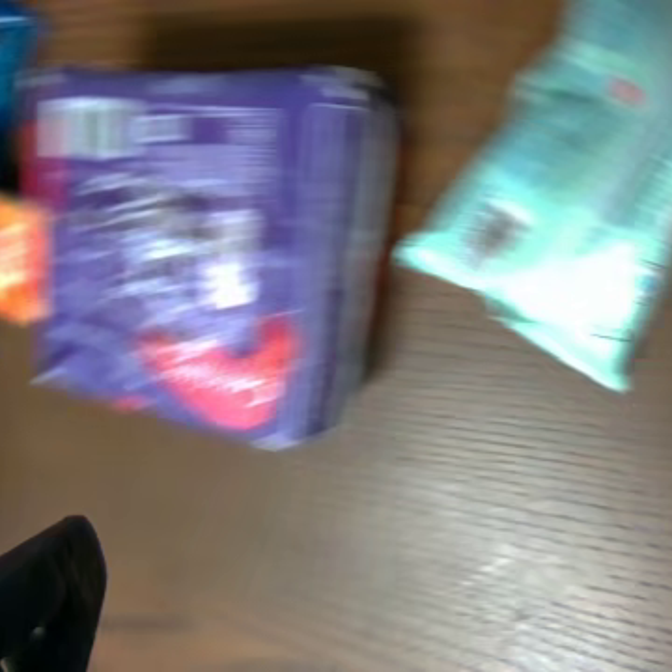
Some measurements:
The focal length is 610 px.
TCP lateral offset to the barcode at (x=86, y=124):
Left 113 mm.
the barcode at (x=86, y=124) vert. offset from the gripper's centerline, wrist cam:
Up 49 mm.
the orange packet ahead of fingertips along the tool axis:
194 mm.
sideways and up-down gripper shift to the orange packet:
Left 175 mm; up 4 mm.
